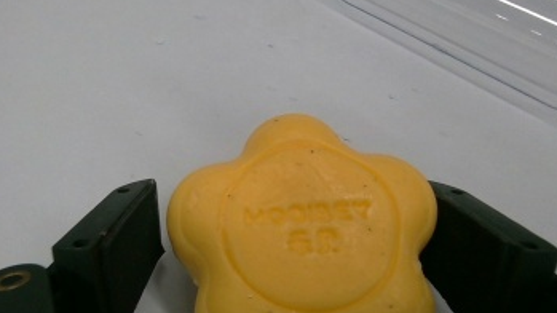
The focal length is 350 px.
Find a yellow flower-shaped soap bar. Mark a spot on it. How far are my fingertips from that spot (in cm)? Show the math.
Where the fingertips would meet: at (280, 206), depth ~ 11.2 cm
Yellow flower-shaped soap bar: at (302, 221), depth ~ 7.4 cm
Ahead = object depth - fingertip depth = 7.4 - 11.2 = -3.8 cm
Right of the fingertips ~ 0.2 cm
Down from the fingertips ~ 0.1 cm
Total distance = sqrt(ahead**2 + right**2 + down**2) = sqrt((-3.8)**2 + 0.2**2 + 0.1**2) = 3.8 cm
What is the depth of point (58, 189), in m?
0.12
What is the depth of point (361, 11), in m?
0.15
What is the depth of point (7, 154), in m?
0.12
